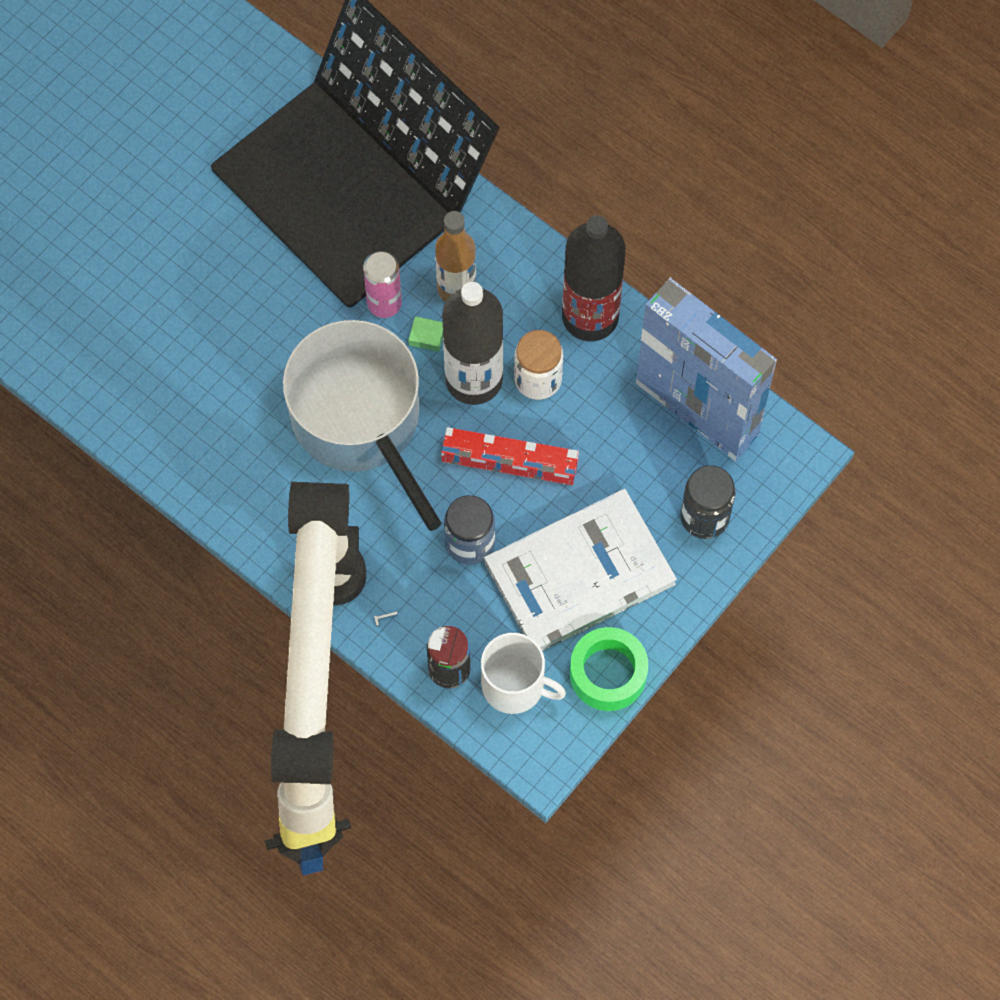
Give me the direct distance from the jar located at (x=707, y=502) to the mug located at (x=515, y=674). 1.2 ft
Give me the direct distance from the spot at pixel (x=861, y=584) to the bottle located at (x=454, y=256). 3.9 ft
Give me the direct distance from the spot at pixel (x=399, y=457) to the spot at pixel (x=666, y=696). 3.3 ft
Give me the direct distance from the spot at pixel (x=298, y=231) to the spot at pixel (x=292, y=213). 0.1 ft
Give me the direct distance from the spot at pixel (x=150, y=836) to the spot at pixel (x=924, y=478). 5.0 ft
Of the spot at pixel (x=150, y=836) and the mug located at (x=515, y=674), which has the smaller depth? the mug located at (x=515, y=674)
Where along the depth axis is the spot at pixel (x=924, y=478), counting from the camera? 16.0 ft
